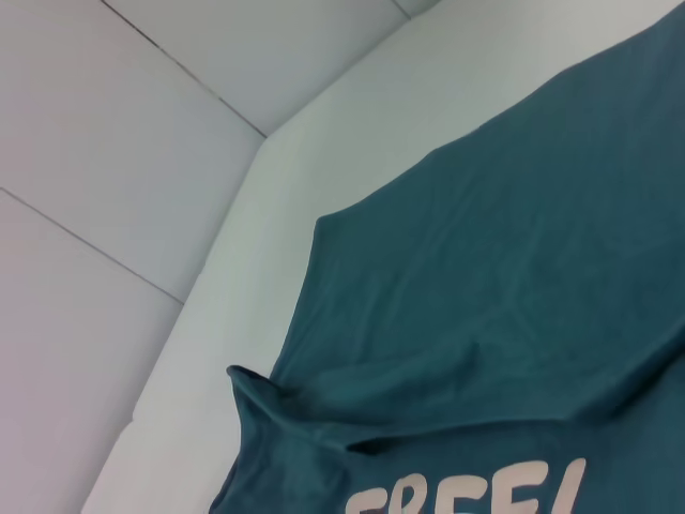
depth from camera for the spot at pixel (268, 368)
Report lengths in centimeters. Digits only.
65.4
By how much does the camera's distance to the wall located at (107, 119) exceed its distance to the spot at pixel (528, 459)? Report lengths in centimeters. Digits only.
68.7
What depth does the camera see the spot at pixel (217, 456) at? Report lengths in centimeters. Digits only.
62.4
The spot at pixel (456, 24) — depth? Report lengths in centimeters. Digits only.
82.8
